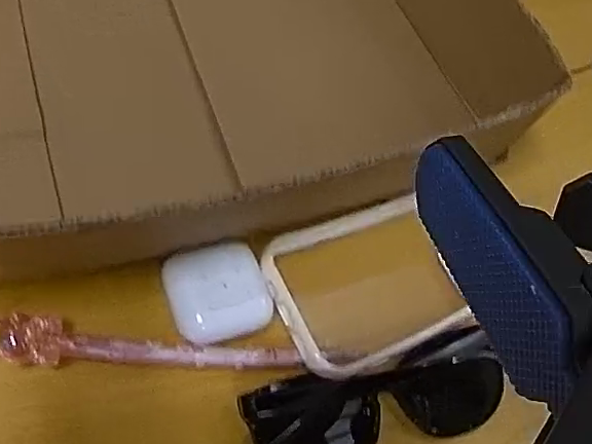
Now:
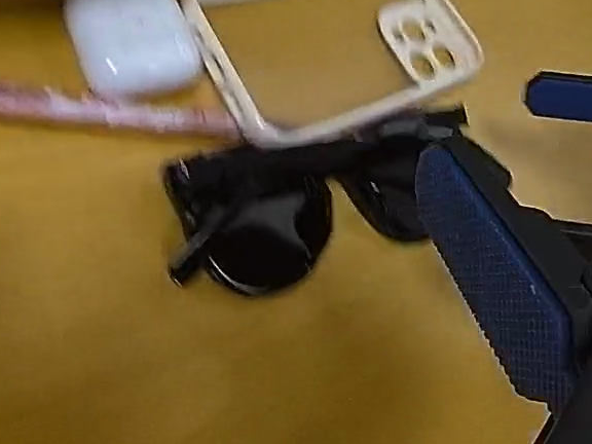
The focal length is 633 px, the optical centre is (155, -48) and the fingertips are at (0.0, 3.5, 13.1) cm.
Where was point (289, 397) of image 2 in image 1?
out of view
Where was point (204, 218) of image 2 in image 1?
[271, 432]
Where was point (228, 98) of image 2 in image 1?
[296, 338]
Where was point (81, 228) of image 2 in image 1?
[170, 441]
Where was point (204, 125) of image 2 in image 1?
[275, 361]
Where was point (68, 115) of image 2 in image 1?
[164, 359]
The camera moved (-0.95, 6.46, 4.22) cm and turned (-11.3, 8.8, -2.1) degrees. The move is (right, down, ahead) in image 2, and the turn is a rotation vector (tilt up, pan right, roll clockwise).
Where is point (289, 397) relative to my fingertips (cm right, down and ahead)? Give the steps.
Same point in image 1: out of view, so can't triangulate
Estimated depth ≈ 16.5 cm
Right of the camera ≈ 4.3 cm
Down from the camera ≈ 14.5 cm
Offset = (right, down, depth) − fingertips = (4.3, 14.5, 16.5) − (0.0, 3.5, 13.1) = (4.3, 11.0, 3.4) cm
Between the fingers? no
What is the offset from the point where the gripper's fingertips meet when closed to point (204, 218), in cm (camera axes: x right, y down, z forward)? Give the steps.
Same point in image 1: (271, 432)
Lens distortion: too large to triangulate
Estimated depth ≈ 18.7 cm
Right of the camera ≈ 1.5 cm
Down from the camera ≈ 8.4 cm
Offset = (right, down, depth) − fingertips = (1.5, 8.4, 18.7) − (0.0, 3.5, 13.1) = (1.5, 4.9, 5.6) cm
Between the fingers? no
